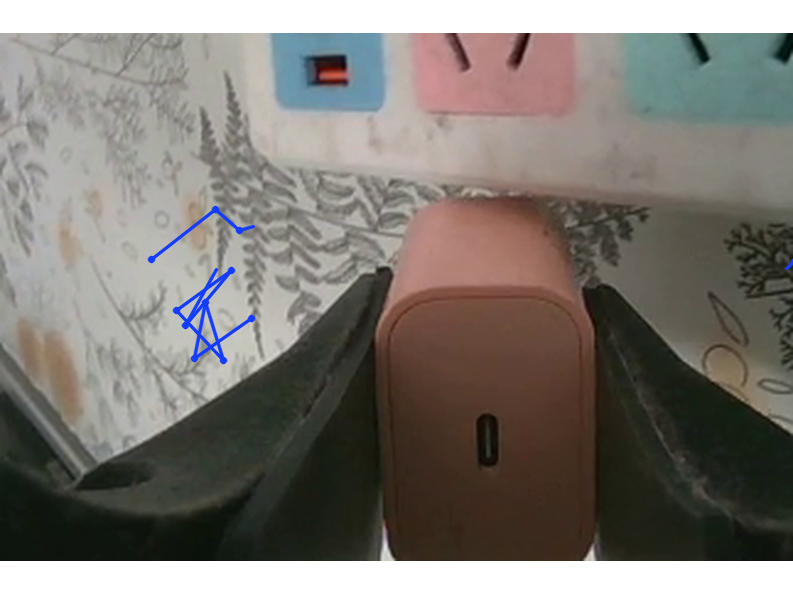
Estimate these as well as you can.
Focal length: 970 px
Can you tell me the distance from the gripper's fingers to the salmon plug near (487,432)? Approximately 3.3 cm
